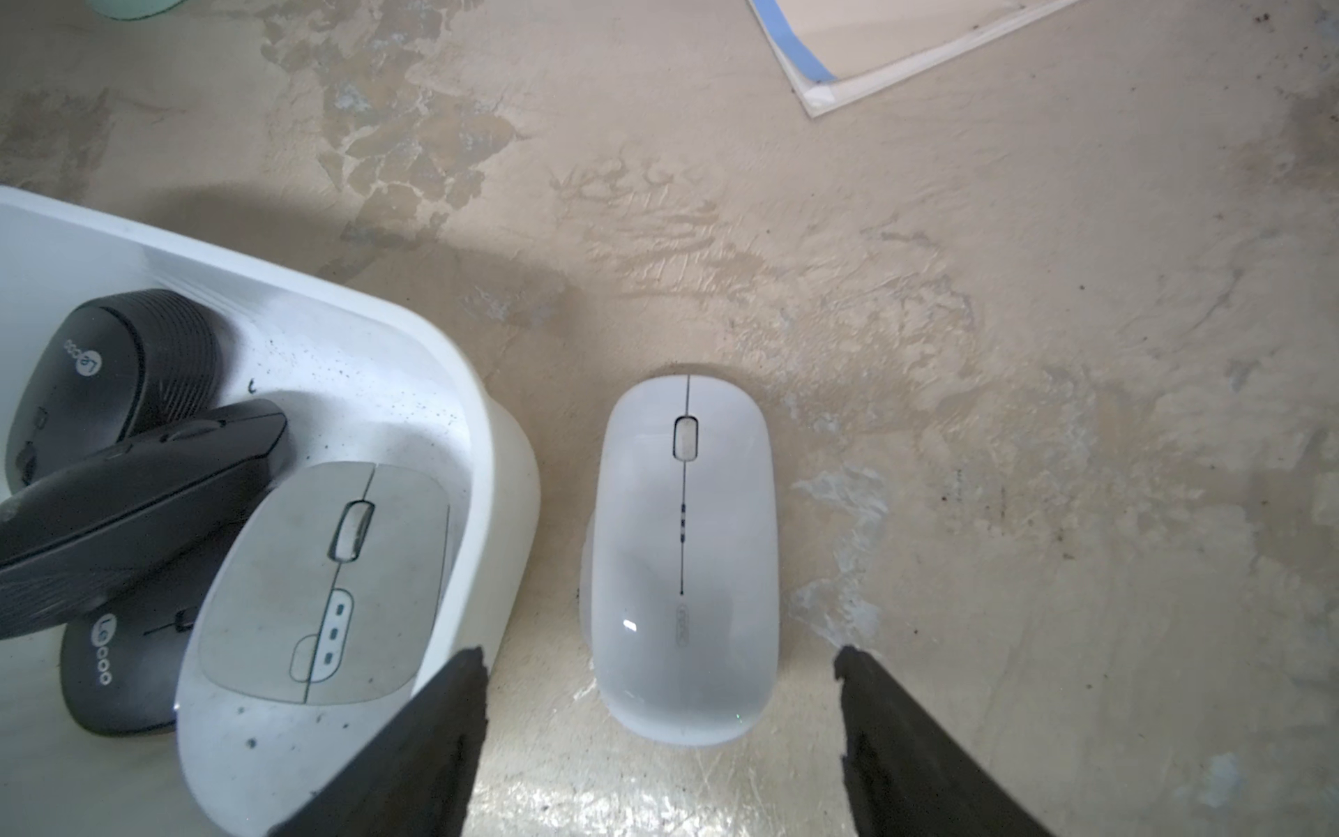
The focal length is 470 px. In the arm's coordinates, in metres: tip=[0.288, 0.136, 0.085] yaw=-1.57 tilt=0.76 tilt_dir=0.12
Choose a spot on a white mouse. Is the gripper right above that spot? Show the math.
White mouse: at (681, 623)
Where the gripper would land: (680, 648)
Gap right in the image ≈ 0.000 m
Gap up in the image ≈ 0.007 m
Image right, in the arm's axes = (cos(yaw), sin(yaw)) = (cos(-1.57), sin(-1.57)) = (0.001, -1.000)
Image up, in the arm's axes = (-sin(yaw), cos(yaw)) = (1.000, 0.001)
Move = gap right × image right + gap up × image up = 0.000 × (0.001, -1.000) + 0.007 × (1.000, 0.001) = (0.007, 0.000) m
Target = tip + move = (0.288, 0.136) + (0.007, 0.000) = (0.295, 0.136) m
Length of the move = √(0.007² + 0.000²) = 0.007 m
Lined up (within 0.02 m)? 0.007 < 0.02, so yes
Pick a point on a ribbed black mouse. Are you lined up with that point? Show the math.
Ribbed black mouse: at (127, 364)
Where the gripper would land: (680, 648)
Gap right in the image ≈ -0.212 m
Gap up in the image ≈ 0.088 m
Image right, in the arm's axes = (cos(yaw), sin(yaw)) = (cos(-1.57), sin(-1.57)) = (0.001, -1.000)
Image up, in the arm's axes = (-sin(yaw), cos(yaw)) = (1.000, 0.001)
Move = gap right × image right + gap up × image up = -0.212 × (0.001, -1.000) + 0.088 × (1.000, 0.001) = (0.088, 0.212) m
Target = tip + move = (0.288, 0.136) + (0.088, 0.212) = (0.376, 0.348) m
Length of the move = √(0.088² + 0.212²) = 0.230 m
Lined up (within 0.02 m)? 0.230 ≥ 0.02, so no
